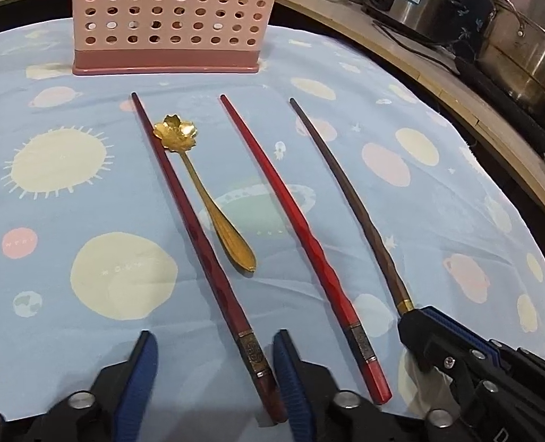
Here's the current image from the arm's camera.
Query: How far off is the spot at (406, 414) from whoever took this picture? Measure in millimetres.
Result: Its depth is about 125 millimetres.
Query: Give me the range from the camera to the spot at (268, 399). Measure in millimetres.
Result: Maybe 113 millimetres.
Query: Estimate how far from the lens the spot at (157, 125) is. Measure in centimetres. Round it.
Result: Its depth is about 19 centimetres.
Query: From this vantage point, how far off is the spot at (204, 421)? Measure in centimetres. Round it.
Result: It's about 10 centimetres away.
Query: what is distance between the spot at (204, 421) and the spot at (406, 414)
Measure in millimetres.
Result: My estimate is 94 millimetres.
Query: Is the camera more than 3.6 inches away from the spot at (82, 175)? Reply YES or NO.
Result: YES.
